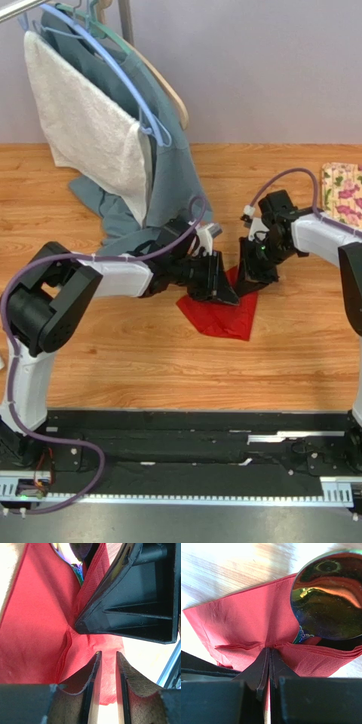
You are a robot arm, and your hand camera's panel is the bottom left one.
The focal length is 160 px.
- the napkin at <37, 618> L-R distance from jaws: 5.2 centimetres left
